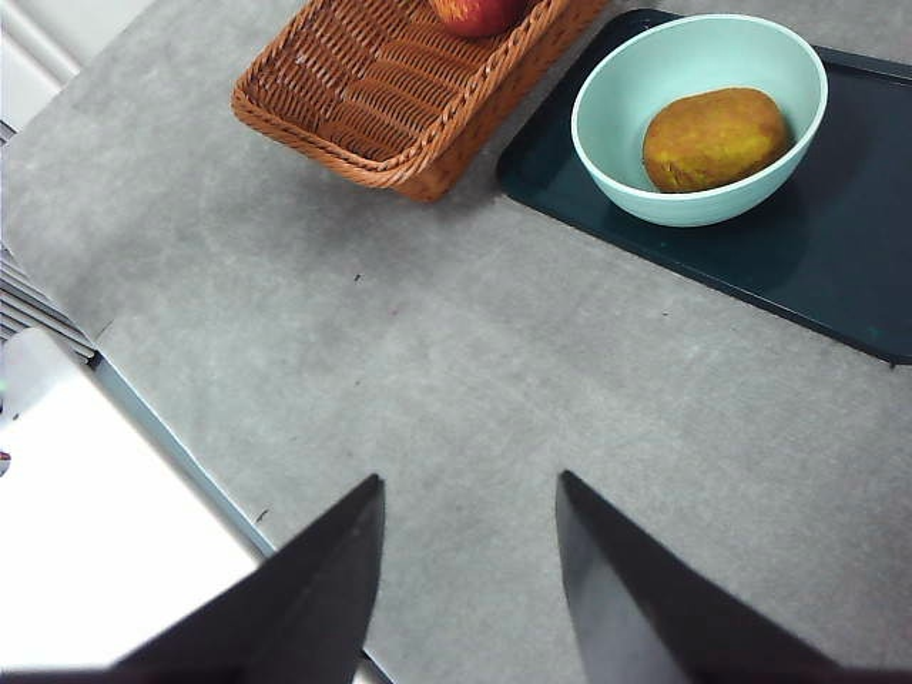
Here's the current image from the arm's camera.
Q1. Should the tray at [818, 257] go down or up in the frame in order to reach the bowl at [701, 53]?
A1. Up.

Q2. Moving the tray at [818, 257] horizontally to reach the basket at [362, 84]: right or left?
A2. Left.

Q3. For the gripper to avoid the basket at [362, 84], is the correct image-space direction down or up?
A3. Down.

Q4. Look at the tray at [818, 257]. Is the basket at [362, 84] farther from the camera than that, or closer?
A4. Farther.

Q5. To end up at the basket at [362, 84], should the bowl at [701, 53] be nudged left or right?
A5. Left.

